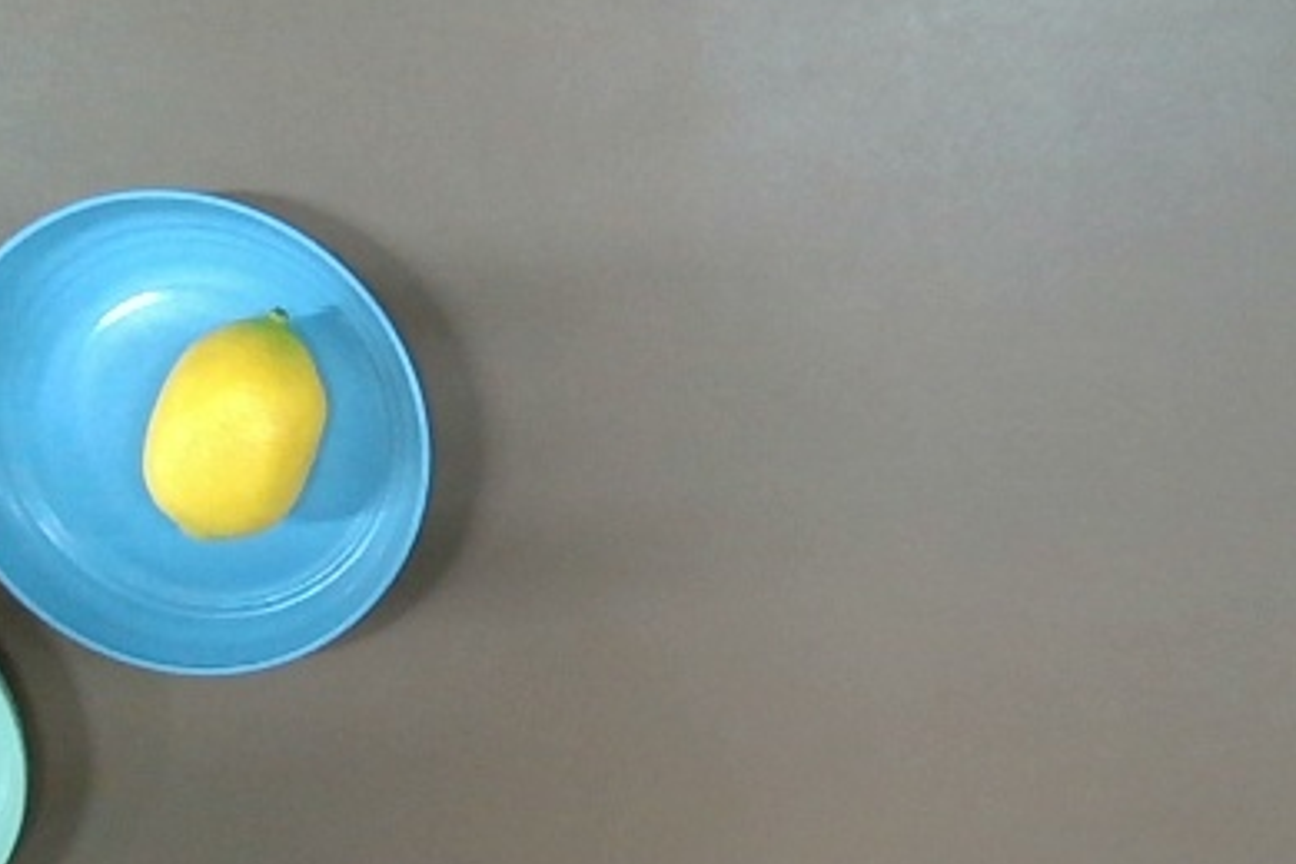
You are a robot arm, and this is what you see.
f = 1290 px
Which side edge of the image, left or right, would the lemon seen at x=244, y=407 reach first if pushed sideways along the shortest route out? Left.
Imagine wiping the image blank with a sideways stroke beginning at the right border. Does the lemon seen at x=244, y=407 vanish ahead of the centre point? No.
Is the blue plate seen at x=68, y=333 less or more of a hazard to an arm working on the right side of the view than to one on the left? Less.
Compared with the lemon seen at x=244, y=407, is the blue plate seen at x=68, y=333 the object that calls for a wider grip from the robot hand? Yes.
